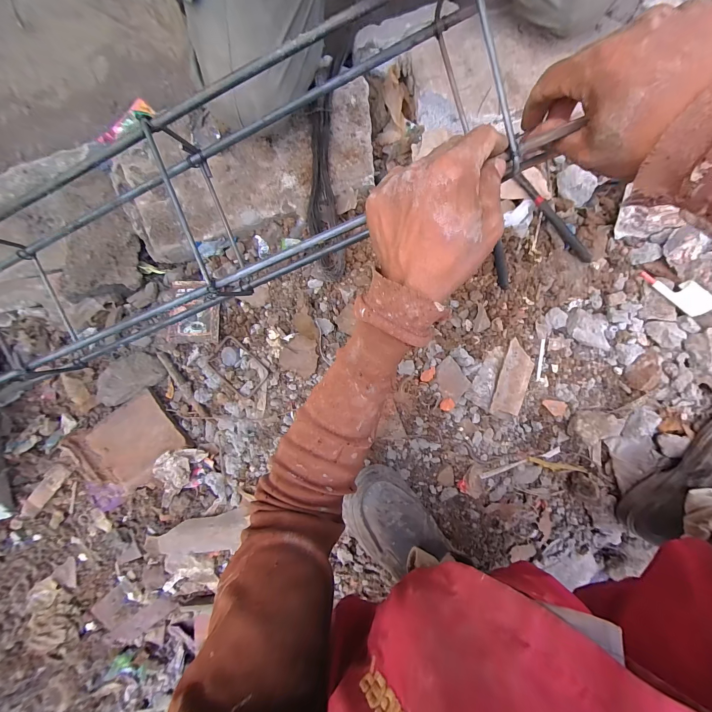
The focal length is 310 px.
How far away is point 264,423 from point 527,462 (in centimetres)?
40.8

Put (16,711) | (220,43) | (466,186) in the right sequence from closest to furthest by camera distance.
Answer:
(466,186)
(220,43)
(16,711)

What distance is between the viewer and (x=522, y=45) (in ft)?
1.489

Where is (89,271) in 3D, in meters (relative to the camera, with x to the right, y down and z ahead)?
(-0.414, -0.132, 0.482)

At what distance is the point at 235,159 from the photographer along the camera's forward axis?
474 millimetres

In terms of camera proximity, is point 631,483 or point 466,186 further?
point 631,483

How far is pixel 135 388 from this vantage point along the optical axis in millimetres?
499

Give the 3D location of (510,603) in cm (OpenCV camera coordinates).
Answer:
(6.9, 11.1, 13.9)

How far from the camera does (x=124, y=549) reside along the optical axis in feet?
1.767

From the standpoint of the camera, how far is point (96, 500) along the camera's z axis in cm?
53.5

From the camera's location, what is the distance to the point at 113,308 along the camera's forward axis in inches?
20.48

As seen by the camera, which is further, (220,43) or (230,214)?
(230,214)

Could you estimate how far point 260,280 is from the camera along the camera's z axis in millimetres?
314

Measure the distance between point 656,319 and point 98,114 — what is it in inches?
40.82

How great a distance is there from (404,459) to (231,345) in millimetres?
323

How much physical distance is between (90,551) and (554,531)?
81.2 cm

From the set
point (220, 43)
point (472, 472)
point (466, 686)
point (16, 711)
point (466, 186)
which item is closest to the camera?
point (466, 686)

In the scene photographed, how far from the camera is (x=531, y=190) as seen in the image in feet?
1.477

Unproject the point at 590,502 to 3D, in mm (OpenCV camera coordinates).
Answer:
(382, 239, 504)

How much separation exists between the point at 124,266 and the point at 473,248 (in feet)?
1.835

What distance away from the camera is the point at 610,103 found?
0.591 ft

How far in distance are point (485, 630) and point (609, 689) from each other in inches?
1.69

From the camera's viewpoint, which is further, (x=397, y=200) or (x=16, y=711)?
(x=16, y=711)
